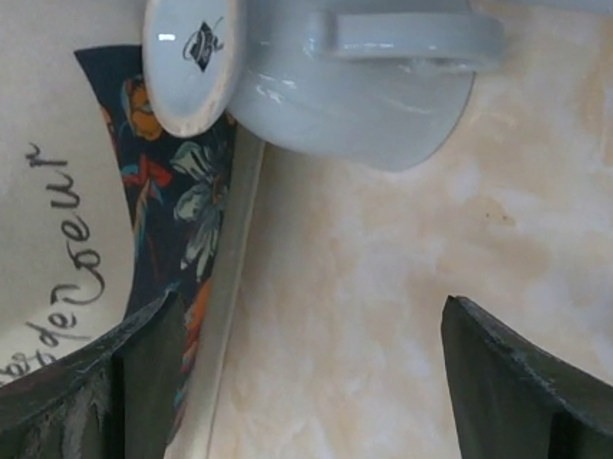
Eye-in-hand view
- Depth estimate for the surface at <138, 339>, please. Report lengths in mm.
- 112 mm
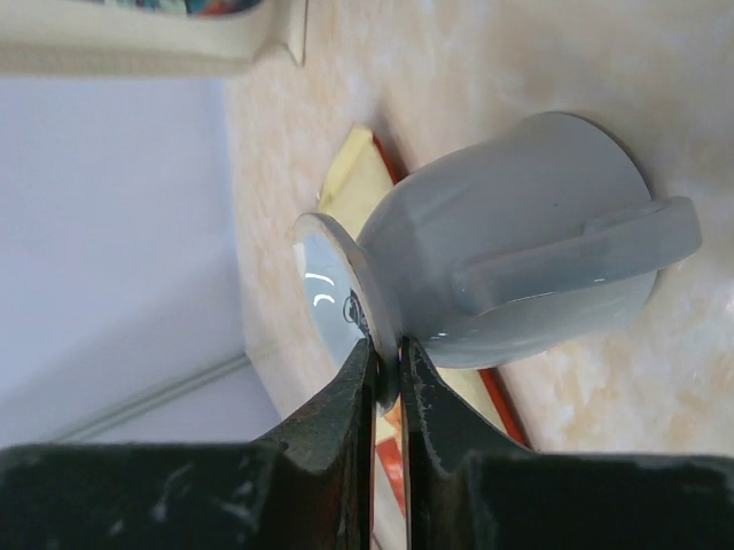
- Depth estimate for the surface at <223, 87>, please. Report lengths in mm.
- 510 mm
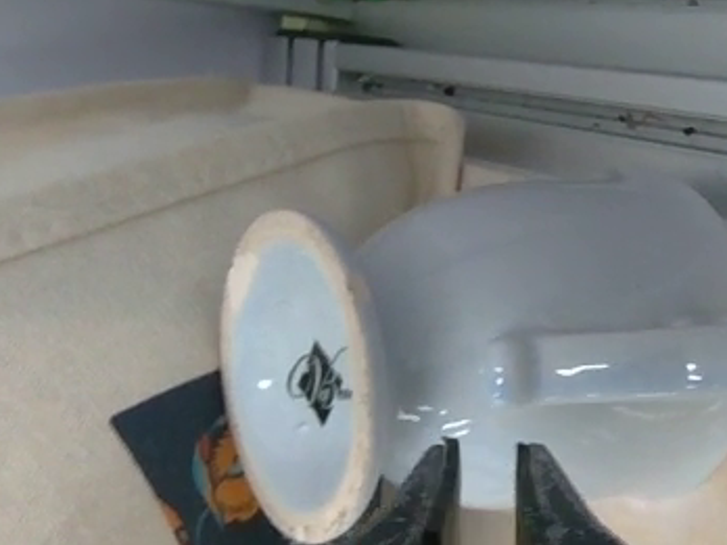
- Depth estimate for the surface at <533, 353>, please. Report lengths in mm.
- 163 mm
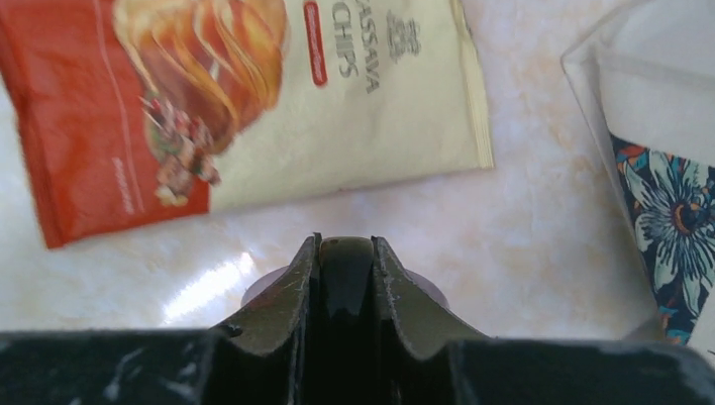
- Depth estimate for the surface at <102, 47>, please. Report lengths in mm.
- 243 mm
